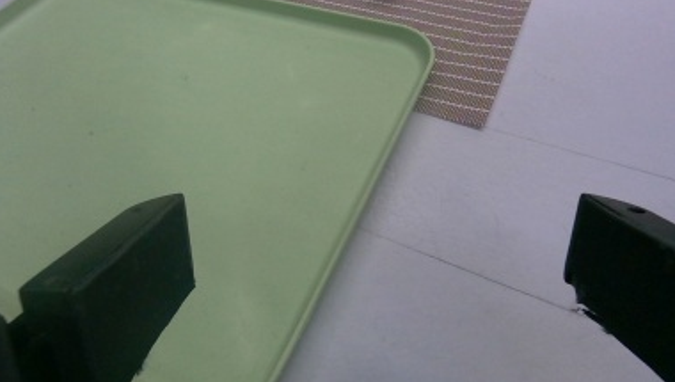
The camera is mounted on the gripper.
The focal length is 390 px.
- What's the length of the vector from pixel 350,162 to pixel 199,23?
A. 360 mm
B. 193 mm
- B.
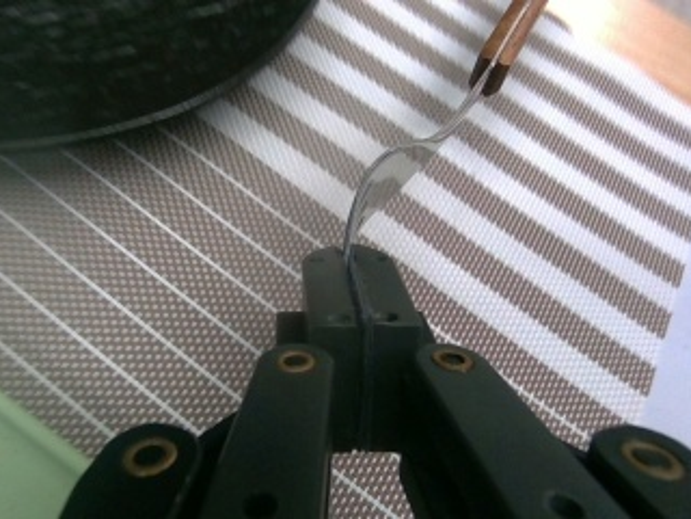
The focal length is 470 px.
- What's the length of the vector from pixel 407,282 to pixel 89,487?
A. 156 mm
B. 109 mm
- B.
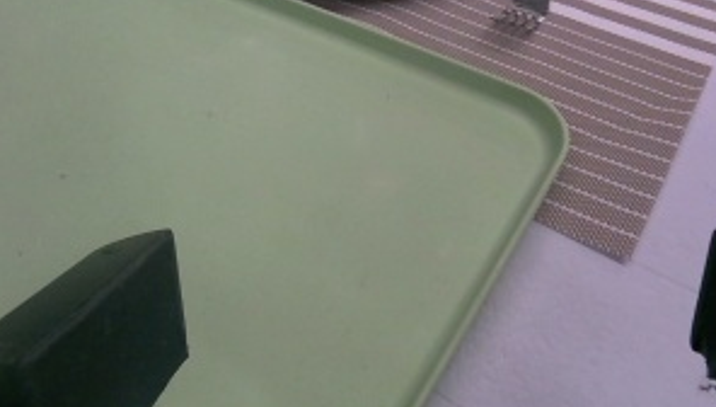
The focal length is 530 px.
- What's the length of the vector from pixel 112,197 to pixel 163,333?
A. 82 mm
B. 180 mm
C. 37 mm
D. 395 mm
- B.
